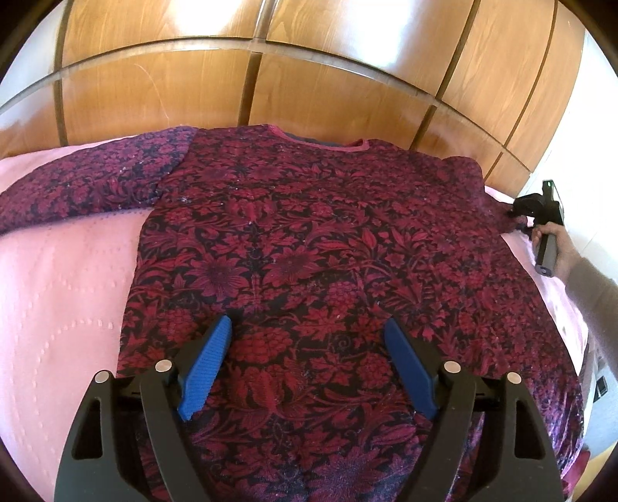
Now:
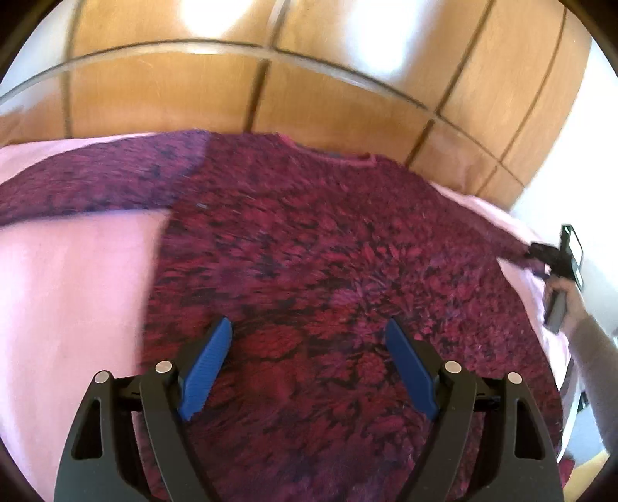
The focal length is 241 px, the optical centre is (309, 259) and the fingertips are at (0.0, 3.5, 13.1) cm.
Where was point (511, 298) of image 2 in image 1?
[524, 283]
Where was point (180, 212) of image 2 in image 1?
[163, 208]
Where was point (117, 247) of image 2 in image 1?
[99, 249]
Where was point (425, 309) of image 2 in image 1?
[435, 300]
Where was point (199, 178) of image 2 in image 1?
[183, 173]
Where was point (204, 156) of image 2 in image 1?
[188, 151]
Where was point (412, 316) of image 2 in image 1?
[421, 307]
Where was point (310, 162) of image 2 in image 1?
[301, 150]
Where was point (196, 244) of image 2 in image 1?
[180, 240]
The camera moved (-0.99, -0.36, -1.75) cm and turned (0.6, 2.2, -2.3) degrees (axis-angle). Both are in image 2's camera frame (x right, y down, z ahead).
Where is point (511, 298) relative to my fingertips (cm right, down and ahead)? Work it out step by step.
Match in image 1: (524, 283)
Lens distortion: too large to triangulate
Estimated depth ~ 20.9 cm
Right of the camera ~ 24.1 cm
Down from the camera ~ 4.7 cm
Offset = (right, down, depth) - fingertips = (24.1, 4.7, 20.9) - (0.0, 3.5, 13.1) = (24.1, 1.2, 7.8) cm
If I closed now, would that point be between the fingertips? no
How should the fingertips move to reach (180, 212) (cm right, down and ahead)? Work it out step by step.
Match in image 1: (163, 208)
Lens distortion: too large to triangulate
Estimated depth ~ 17.1 cm
Right of the camera ~ -10.4 cm
Down from the camera ~ -3.8 cm
Offset = (right, down, depth) - fingertips = (-10.4, -3.8, 17.1) - (0.0, 3.5, 13.1) = (-10.4, -7.3, 4.0) cm
If I closed now, would that point be between the fingertips? no
